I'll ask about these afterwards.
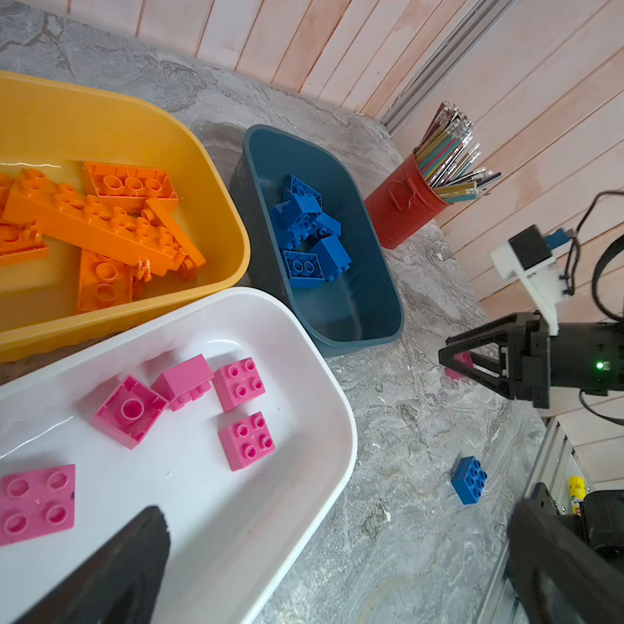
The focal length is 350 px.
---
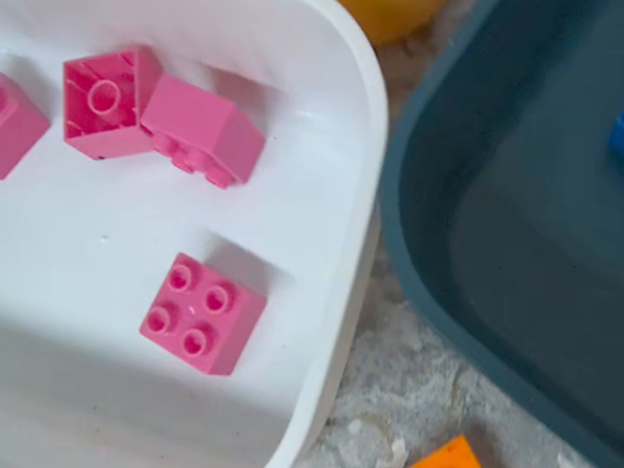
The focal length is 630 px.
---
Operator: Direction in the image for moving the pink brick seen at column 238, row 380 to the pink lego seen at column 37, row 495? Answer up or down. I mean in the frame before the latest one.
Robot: down
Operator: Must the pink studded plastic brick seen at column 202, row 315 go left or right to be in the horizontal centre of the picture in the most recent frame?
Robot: right
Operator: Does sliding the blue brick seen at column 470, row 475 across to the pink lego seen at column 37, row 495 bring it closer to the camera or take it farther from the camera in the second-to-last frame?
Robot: closer
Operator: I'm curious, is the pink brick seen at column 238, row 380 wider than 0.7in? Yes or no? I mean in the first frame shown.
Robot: yes
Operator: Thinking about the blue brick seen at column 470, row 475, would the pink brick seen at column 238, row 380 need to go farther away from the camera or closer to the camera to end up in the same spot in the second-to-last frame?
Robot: farther
